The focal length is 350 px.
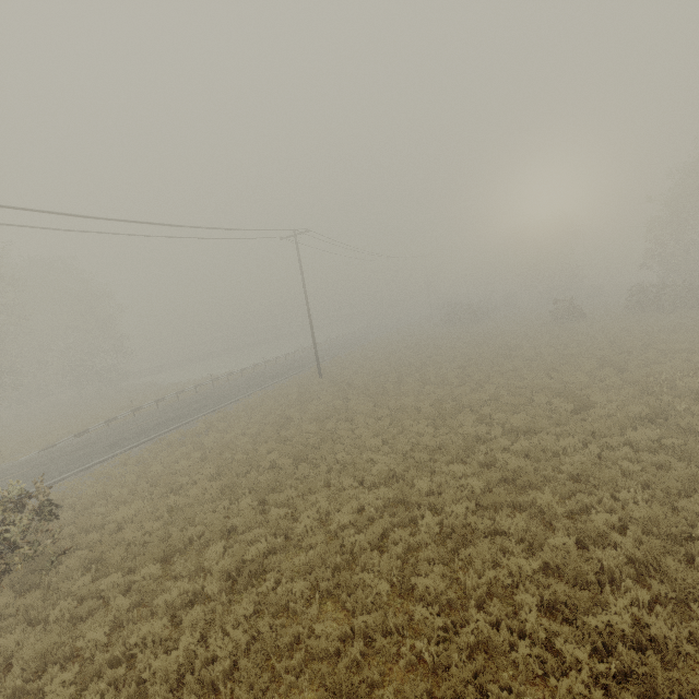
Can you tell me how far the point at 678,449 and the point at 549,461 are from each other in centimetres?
325

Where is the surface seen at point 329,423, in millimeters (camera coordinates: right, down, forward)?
(-979, 3573, 16938)

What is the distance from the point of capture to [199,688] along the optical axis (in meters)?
5.82

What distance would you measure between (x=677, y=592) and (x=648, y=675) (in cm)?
192

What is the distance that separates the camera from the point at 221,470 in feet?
47.2

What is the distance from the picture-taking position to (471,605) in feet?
21.0

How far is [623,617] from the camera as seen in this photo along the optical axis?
5.40m

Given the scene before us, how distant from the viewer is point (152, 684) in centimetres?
631

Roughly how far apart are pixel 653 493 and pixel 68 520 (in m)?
17.7

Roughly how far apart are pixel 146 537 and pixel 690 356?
24339 millimetres

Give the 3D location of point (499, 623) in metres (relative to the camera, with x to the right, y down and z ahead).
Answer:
(2.67, 4.86, 6.21)

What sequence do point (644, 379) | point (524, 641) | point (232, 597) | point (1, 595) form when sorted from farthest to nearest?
point (644, 379), point (1, 595), point (232, 597), point (524, 641)

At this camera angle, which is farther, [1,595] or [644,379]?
[644,379]

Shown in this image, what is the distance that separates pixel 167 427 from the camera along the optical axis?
22.3m

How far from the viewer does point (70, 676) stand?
20.4 feet

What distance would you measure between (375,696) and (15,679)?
22.0ft

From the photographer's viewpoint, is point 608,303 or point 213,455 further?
point 608,303

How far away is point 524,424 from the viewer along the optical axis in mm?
12891

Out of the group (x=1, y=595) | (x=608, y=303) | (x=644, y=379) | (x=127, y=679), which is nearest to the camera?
(x=127, y=679)

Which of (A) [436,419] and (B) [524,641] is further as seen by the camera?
(A) [436,419]
